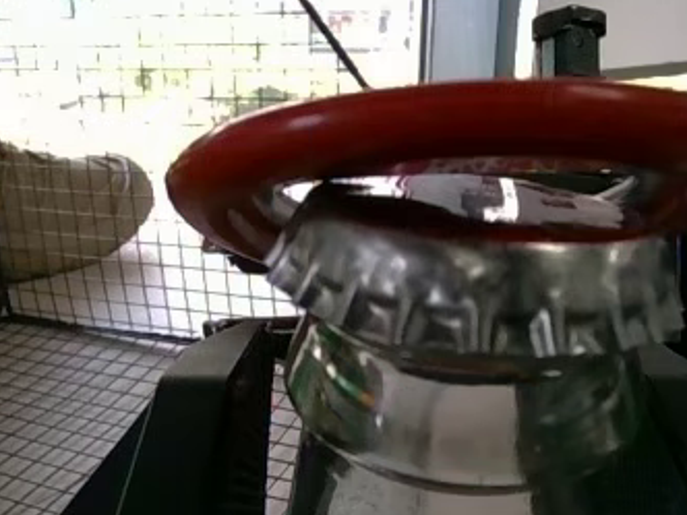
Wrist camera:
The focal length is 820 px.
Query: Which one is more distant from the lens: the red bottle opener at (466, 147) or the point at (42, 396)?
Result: I'd go with the point at (42, 396).
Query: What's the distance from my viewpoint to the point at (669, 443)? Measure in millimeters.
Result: Somewhere near 73 millimeters.
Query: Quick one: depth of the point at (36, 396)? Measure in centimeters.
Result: 39 centimeters or so.
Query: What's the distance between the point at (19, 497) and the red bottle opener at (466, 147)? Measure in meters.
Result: Roughly 0.30 meters in a straight line.
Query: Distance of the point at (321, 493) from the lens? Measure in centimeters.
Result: The depth is 8 centimeters.
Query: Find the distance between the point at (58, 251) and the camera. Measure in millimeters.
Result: 524 millimeters or so.
